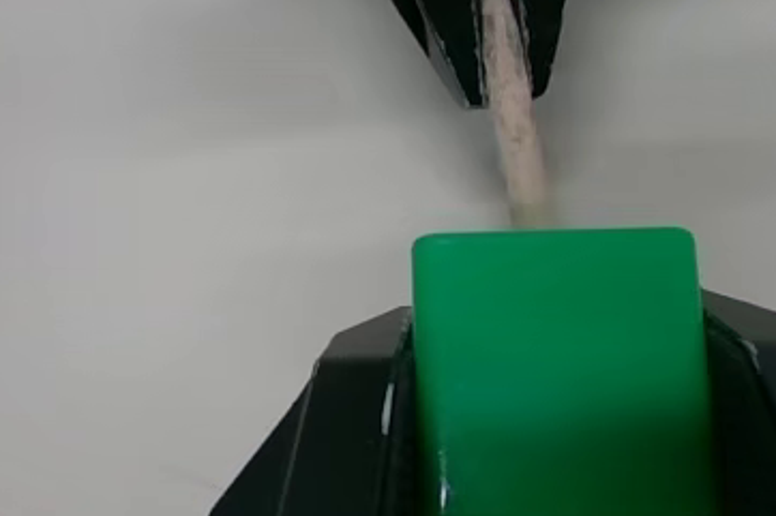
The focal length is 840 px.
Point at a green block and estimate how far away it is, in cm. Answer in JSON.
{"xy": [560, 341], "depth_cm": 7.8}
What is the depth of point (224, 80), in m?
0.121
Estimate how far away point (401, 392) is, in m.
0.074
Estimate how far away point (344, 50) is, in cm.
12.2
